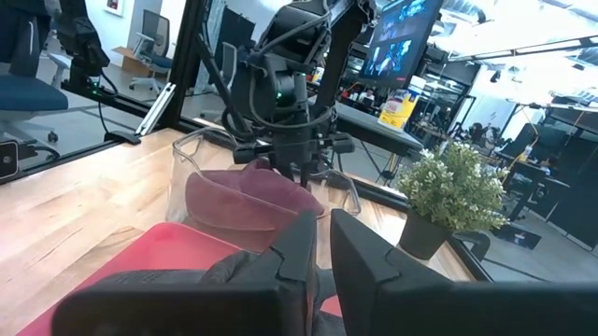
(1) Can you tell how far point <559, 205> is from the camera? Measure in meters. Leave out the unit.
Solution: 4.18
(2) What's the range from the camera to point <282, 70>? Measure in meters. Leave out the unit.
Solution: 0.38
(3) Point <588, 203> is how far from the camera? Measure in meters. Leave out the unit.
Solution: 3.95
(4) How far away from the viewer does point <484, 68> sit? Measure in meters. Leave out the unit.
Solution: 4.76
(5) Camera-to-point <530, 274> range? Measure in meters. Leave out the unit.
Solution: 2.92
